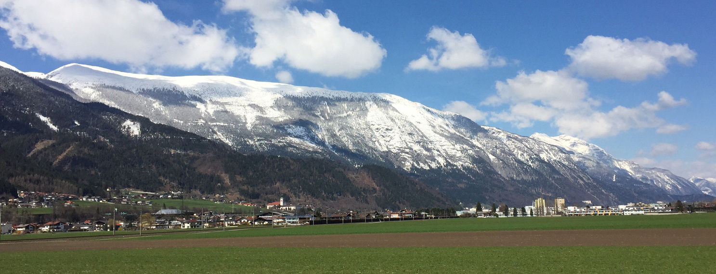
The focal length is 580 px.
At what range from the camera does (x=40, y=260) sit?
5688cm

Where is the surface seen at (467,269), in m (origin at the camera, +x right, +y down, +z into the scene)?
(7.89, 9.53, 41.34)

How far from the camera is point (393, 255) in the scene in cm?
5550

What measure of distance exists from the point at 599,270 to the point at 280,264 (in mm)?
25100

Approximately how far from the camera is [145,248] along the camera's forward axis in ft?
253

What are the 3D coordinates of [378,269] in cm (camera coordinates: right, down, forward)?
(156, 1002, 4347)

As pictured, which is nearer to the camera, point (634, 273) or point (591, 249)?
point (634, 273)

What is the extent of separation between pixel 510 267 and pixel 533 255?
1019 cm

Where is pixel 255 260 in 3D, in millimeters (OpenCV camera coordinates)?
(-9477, 11466, 53406)

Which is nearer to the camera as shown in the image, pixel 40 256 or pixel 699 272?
pixel 699 272

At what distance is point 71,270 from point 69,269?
118 centimetres

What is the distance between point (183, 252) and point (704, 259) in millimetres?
52204

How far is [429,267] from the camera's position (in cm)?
4347

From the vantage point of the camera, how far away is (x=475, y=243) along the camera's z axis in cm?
7244

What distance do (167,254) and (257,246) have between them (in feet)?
55.8

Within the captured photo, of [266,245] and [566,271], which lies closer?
[566,271]

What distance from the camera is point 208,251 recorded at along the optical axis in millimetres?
68500

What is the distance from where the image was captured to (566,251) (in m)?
54.8

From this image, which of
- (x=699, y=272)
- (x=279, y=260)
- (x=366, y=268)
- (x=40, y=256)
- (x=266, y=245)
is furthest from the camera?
(x=266, y=245)

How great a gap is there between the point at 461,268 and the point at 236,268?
17.7 metres

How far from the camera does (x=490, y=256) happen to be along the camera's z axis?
2014 inches

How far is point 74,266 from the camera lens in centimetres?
4966

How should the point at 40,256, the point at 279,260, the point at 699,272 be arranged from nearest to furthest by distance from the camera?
the point at 699,272 → the point at 279,260 → the point at 40,256
